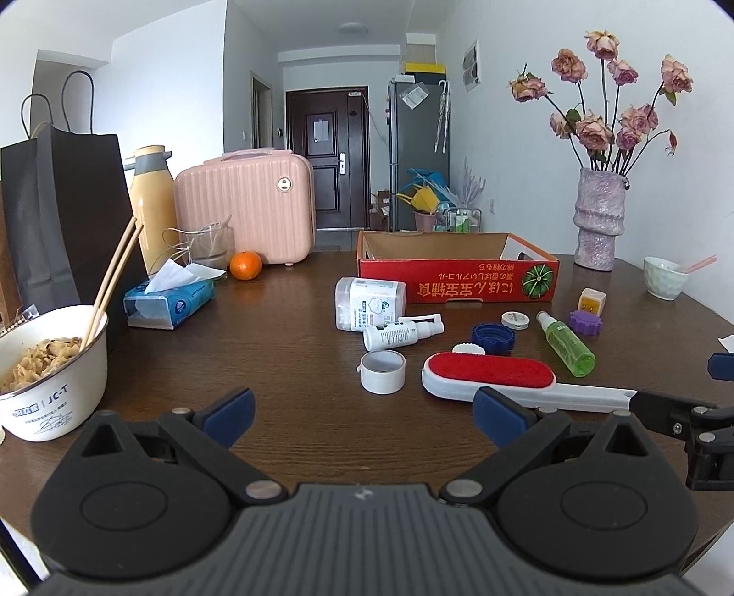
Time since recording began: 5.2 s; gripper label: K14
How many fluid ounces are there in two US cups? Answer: There are 16 US fluid ounces in two US cups.
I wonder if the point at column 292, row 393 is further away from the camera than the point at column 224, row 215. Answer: no
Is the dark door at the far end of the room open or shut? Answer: The dark door is shut.
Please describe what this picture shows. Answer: A robot gripper is in front of a dark wooden table holding household items such as a bowl of food, a tissue pack, a box, small bottles and a vase of flowers, with a room behind it.
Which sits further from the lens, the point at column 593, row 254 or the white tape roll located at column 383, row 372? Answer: the point at column 593, row 254
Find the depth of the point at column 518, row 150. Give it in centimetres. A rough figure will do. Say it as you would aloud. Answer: one hundred fifty-three centimetres
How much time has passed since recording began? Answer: 5.2 s
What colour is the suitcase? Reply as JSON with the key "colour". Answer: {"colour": "pink"}
